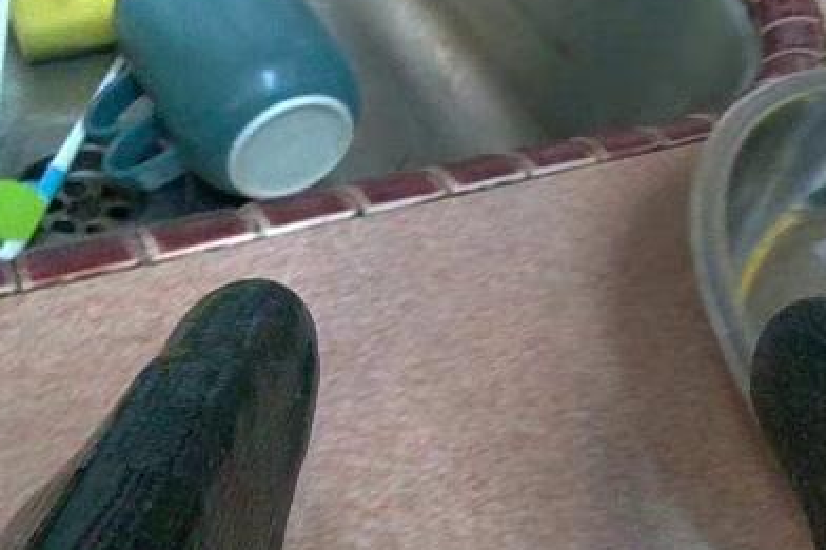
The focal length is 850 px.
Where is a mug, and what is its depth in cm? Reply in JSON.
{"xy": [245, 76], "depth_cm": 32.9}
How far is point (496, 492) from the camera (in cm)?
13.3
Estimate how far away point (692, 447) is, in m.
0.148
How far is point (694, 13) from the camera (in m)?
0.309
